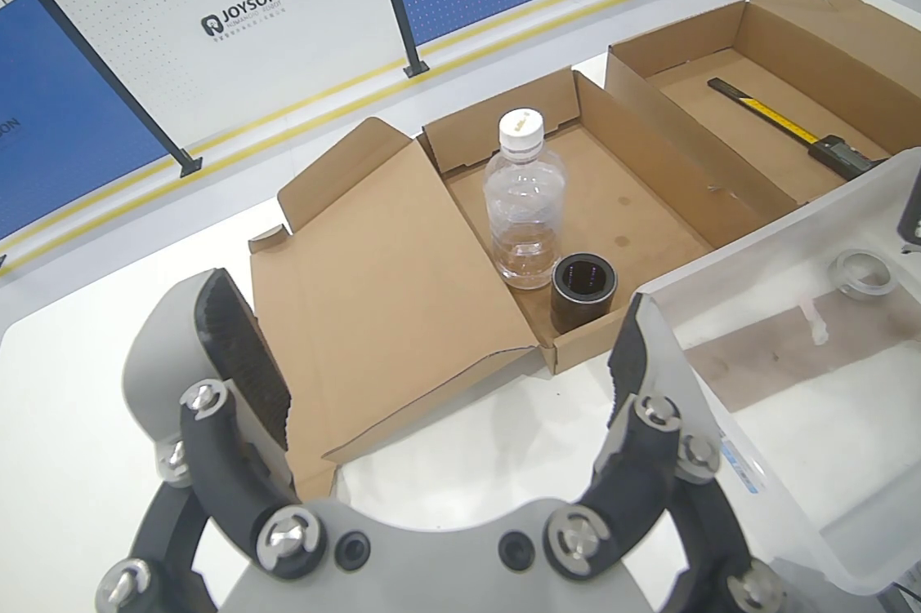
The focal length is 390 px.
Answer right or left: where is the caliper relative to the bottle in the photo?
right
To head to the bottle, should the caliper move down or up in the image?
down
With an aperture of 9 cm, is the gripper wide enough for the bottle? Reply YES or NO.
YES
